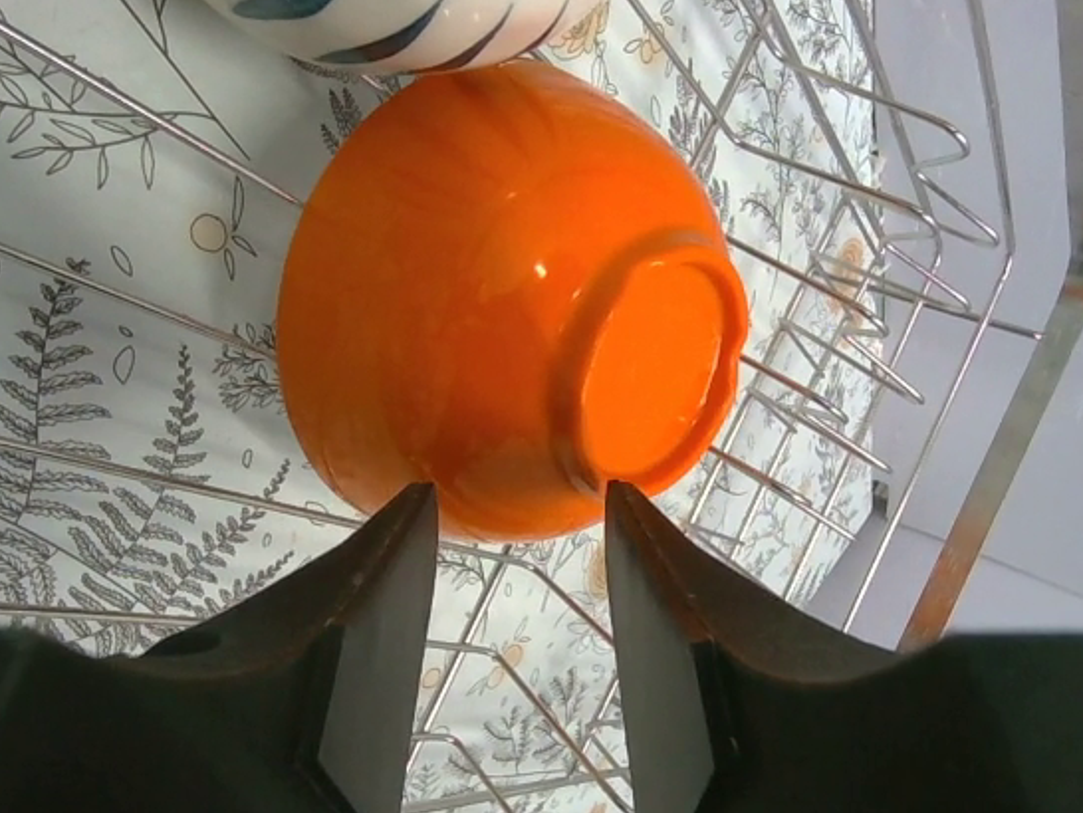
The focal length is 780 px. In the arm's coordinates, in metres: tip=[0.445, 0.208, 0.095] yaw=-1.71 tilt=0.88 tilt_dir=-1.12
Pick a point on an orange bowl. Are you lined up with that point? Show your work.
Orange bowl: at (488, 351)
Spot straight below the gripper: (519, 497)
Offset right in the picture: about -0.004 m
Offset up in the picture: about 0.030 m
Picture right, in the arm's axes = (cos(yaw), sin(yaw)) = (cos(-1.71), sin(-1.71)) = (-0.139, -0.990)
Picture up, in the arm's axes = (-sin(yaw), cos(yaw)) = (0.990, -0.139)
Move = offset right * picture right + offset up * picture up = -0.004 * (-0.139, -0.990) + 0.030 * (0.990, -0.139) = (0.030, 0.000) m
Target = tip + move = (0.445, 0.208) + (0.030, 0.000) = (0.475, 0.208) m
Distance to move = sqrt(0.030^2 + 0.000^2) = 0.030 m
Lined up (within 0.02 m)? 0.030 >= 0.02, so no
